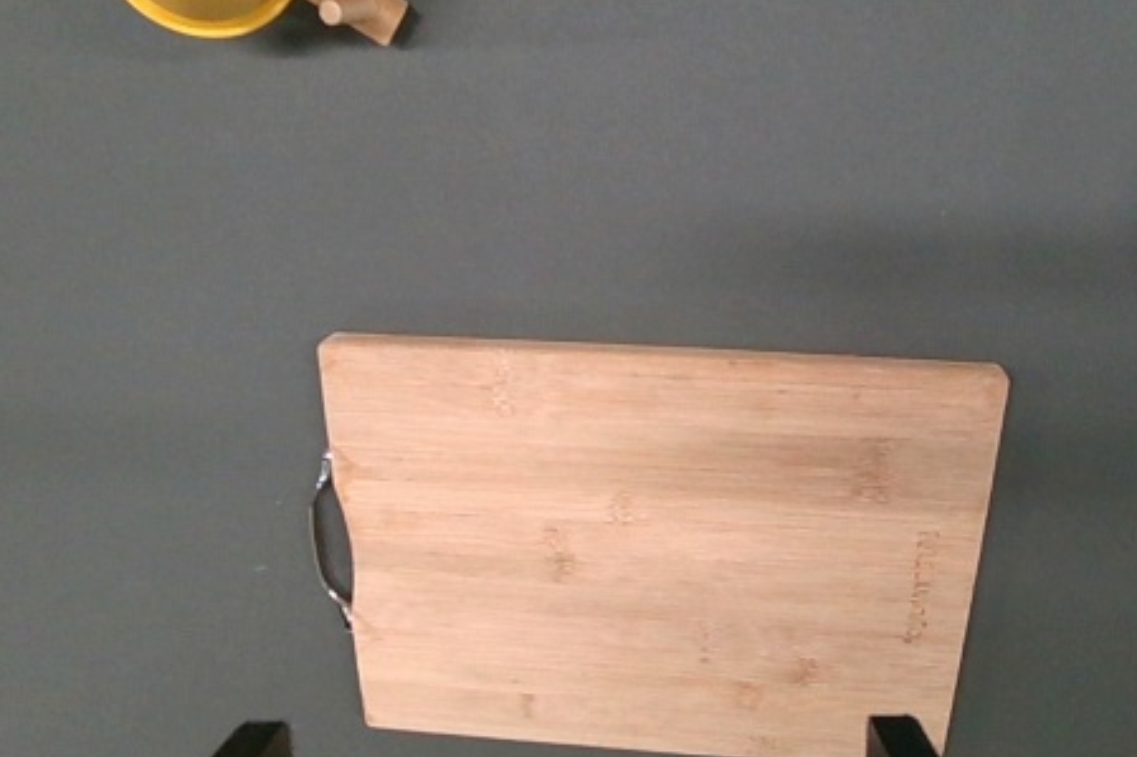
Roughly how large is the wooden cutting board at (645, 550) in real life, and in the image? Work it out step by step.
True size ≈ 32.2 cm
Endpoints: (351, 536), (976, 567)
Size in the image = sqrt((976 - 351)^2 + (567 - 536)^2) = 626 px
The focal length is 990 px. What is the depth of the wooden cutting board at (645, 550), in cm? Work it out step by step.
Distance from the camera = focal length * true size / size in the image = 990 * 32.2 / 626 = 50.9 cm
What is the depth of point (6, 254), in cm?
48.6
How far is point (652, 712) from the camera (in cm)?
54.4
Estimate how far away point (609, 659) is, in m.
0.533
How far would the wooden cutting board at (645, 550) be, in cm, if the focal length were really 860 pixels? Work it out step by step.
Distance from the camera = focal length * true size / size in the image = 860 * 32.2 / 626 = 44.2 cm
